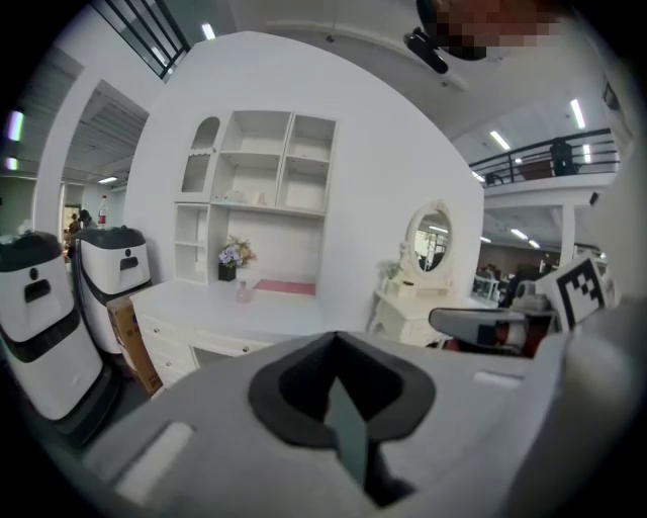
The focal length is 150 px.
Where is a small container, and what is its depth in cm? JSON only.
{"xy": [243, 292], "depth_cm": 69.7}
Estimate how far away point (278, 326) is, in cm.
57.6
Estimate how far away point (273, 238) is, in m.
1.039
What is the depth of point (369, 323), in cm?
125.0
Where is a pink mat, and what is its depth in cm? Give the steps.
Location: (285, 288)
Edge pixels: (257, 283), (314, 289)
Size in pixels = √((314 − 257)² + (289 − 283)²) = 57 px
True size ≈ 38.5 cm
Depth = focal length × true size / size in pixels = 150 × 38.5 / 57 = 101.3 cm
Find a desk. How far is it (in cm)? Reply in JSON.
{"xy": [201, 305], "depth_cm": 58.7}
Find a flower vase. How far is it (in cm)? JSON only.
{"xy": [230, 265], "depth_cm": 86.8}
